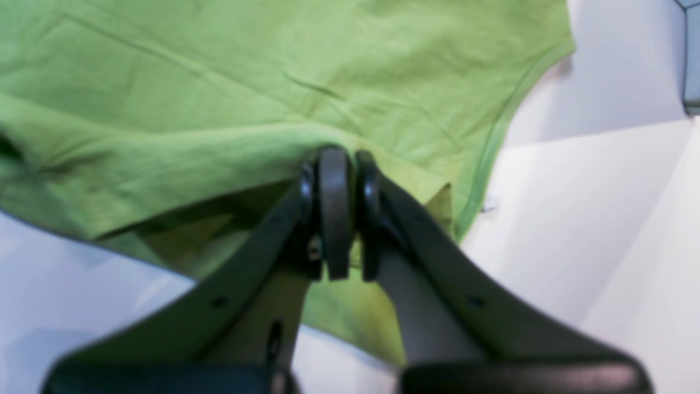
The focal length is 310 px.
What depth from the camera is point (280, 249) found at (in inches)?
2.91

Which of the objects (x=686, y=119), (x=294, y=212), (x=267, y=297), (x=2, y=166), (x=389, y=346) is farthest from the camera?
(x=686, y=119)

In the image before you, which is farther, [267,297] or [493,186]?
[493,186]

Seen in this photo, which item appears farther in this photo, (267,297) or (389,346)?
(389,346)

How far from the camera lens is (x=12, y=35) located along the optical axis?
139 mm

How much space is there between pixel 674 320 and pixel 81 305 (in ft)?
1.35

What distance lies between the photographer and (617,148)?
226 millimetres

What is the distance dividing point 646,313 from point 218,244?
31.9cm

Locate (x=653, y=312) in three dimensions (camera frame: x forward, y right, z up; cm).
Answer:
(24.0, 24.3, -9.2)

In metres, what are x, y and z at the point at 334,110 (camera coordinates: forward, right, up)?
(0.175, -0.009, 0.049)

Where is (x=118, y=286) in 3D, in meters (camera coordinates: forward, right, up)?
(0.150, -0.114, -0.044)

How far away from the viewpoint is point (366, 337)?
0.597 ft

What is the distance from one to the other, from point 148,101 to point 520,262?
24.4cm

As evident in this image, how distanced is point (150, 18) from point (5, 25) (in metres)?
0.06

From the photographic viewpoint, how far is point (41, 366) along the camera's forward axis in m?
0.14

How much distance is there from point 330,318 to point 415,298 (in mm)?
117

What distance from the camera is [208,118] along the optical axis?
0.531ft

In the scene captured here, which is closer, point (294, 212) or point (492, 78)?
point (294, 212)

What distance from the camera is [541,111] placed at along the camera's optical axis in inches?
8.20

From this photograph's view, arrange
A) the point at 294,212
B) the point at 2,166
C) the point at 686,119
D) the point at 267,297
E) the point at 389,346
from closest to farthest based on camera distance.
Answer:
the point at 267,297 < the point at 294,212 < the point at 2,166 < the point at 389,346 < the point at 686,119

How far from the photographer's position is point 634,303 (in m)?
0.23

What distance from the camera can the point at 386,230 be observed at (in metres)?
0.09

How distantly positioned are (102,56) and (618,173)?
1.104ft
